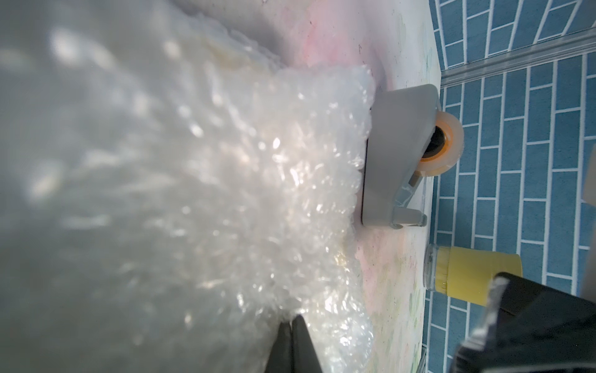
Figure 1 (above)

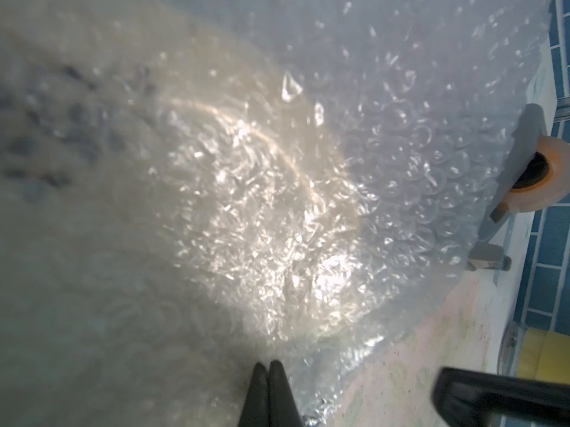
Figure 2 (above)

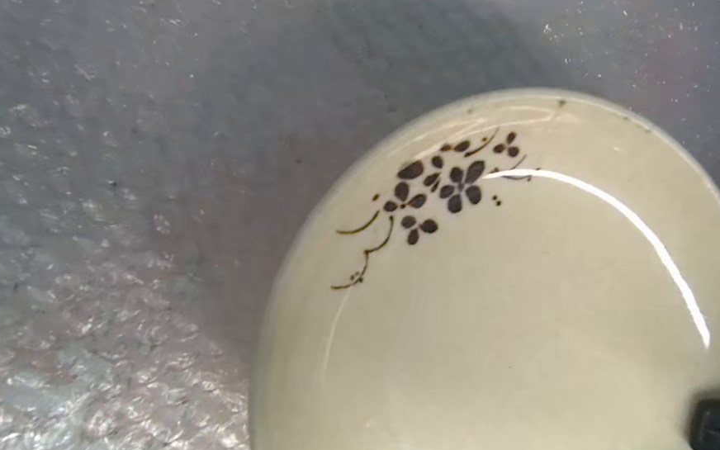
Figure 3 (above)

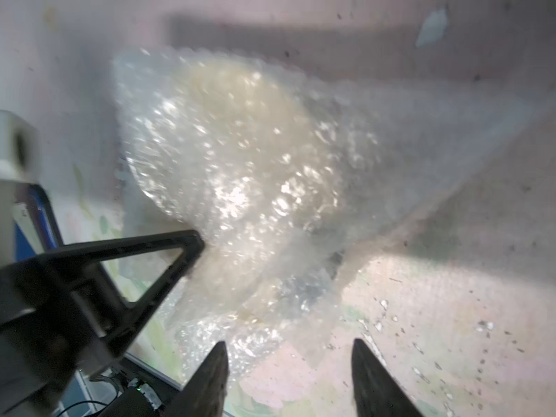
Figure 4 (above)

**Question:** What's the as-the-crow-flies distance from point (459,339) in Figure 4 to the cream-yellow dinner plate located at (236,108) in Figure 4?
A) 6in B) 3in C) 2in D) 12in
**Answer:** A

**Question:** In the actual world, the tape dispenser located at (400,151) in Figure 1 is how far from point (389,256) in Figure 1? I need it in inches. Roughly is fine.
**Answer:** 6in.

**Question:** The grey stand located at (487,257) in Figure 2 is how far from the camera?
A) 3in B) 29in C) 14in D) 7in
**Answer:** D

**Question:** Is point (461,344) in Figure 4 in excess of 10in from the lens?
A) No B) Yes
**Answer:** A

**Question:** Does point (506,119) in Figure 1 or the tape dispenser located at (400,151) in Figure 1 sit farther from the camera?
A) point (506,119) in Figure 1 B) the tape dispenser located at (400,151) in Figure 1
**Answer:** A

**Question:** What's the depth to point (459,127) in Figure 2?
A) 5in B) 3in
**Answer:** A

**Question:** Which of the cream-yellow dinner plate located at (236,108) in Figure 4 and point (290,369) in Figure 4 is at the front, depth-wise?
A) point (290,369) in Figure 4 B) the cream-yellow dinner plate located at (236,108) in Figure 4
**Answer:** B

